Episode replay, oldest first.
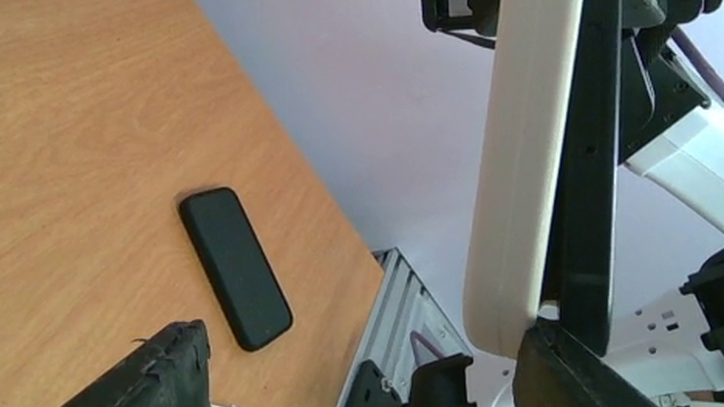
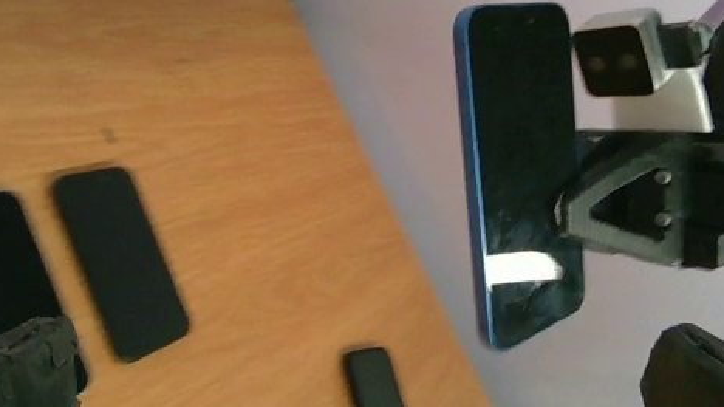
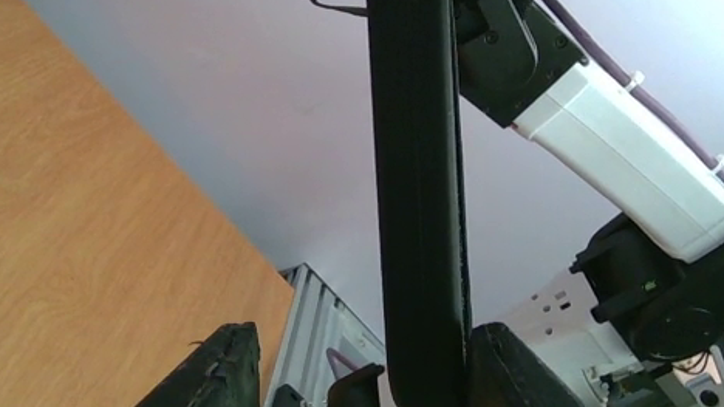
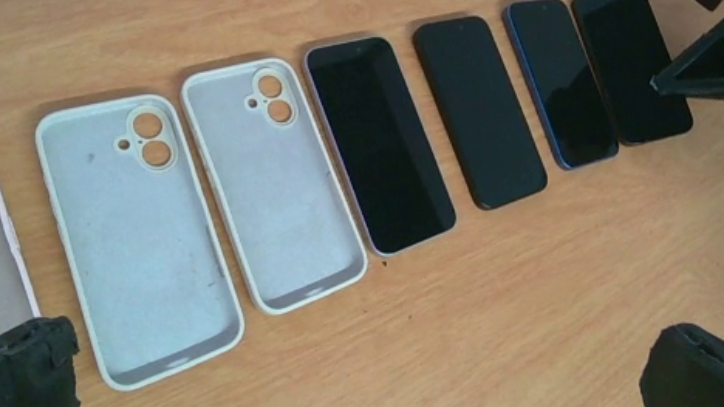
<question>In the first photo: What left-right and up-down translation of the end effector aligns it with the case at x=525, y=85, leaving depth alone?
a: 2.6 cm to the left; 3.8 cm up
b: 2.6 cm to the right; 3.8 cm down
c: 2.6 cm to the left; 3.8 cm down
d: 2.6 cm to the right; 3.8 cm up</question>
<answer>d</answer>
